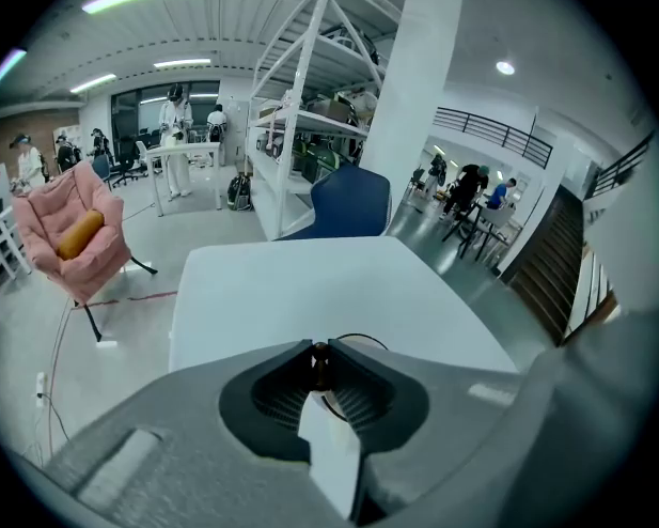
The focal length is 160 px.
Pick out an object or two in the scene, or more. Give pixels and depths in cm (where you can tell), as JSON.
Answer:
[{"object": "blue chair", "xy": [349, 204], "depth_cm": 79.8}, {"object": "spoon", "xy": [319, 361]}]

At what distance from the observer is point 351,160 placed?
1.136m

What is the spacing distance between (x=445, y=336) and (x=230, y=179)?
12.613 feet

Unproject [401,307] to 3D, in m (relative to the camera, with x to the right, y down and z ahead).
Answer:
(0.153, 0.092, 0.323)

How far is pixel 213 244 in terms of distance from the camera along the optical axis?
127.1 centimetres

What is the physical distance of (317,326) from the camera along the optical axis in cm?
24.8

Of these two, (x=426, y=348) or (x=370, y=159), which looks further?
(x=370, y=159)

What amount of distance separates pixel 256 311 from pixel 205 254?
0.599ft

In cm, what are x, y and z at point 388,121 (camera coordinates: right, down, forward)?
(32.2, -76.3, 67.3)

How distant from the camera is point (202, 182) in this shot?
239.0cm

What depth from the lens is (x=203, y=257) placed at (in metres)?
0.284

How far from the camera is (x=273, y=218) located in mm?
1507

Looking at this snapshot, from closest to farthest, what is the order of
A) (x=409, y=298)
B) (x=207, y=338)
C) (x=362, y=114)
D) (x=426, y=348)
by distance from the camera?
(x=207, y=338)
(x=426, y=348)
(x=409, y=298)
(x=362, y=114)

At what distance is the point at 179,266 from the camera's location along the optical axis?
3.253 feet

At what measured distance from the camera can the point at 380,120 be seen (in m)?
0.690

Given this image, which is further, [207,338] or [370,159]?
[370,159]

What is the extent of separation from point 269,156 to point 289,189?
4.043 feet

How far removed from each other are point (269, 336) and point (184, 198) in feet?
9.307
